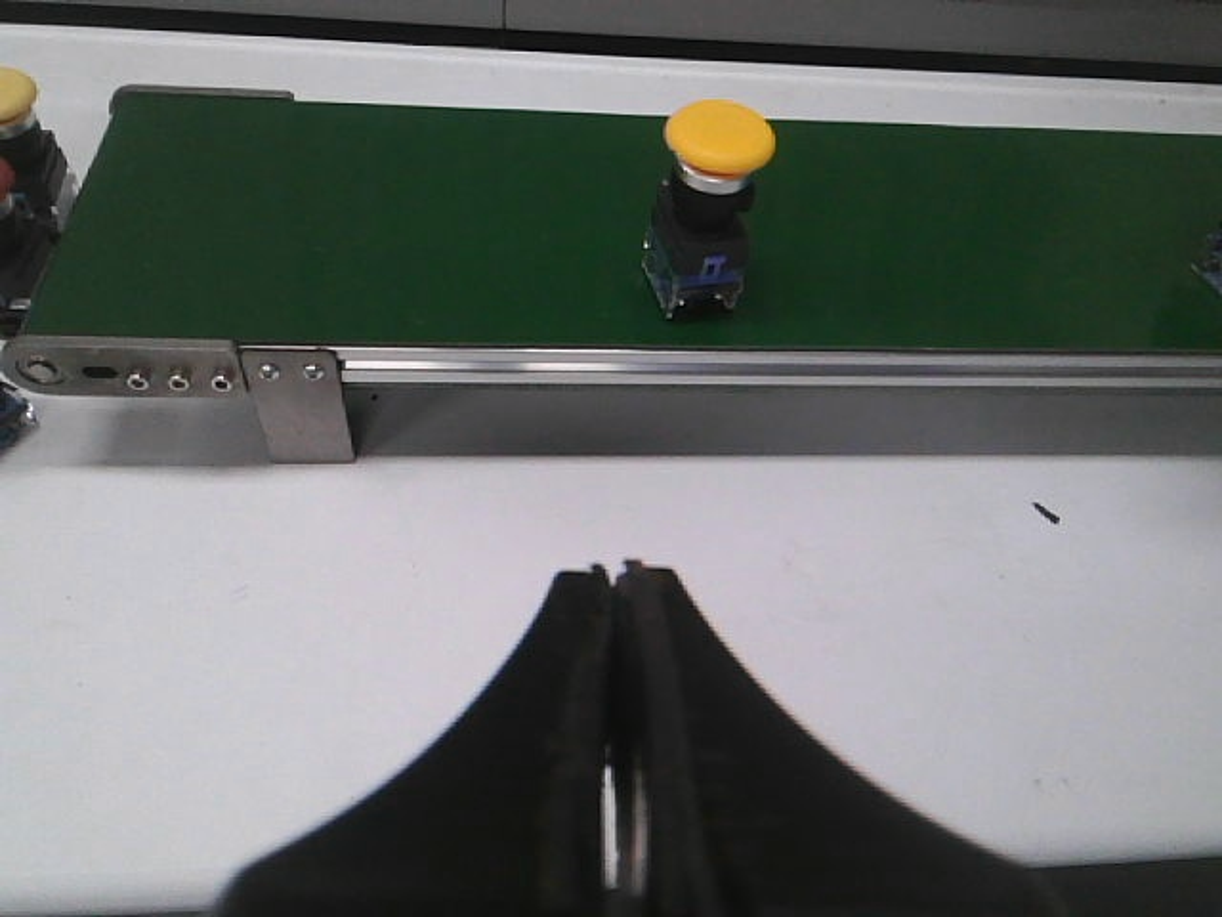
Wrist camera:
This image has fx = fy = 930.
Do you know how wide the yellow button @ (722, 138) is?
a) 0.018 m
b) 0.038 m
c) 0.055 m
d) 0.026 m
b) 0.038 m
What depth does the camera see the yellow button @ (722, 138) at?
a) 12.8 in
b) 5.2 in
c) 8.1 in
a) 12.8 in
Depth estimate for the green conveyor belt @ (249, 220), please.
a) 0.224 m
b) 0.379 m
b) 0.379 m
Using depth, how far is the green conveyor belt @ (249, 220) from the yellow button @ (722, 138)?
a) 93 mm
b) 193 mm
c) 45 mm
b) 193 mm
